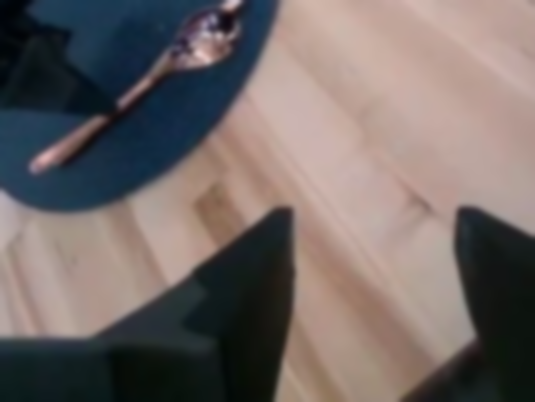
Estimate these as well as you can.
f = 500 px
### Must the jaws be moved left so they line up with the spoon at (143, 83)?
yes

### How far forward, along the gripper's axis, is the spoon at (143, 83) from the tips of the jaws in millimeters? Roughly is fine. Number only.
338

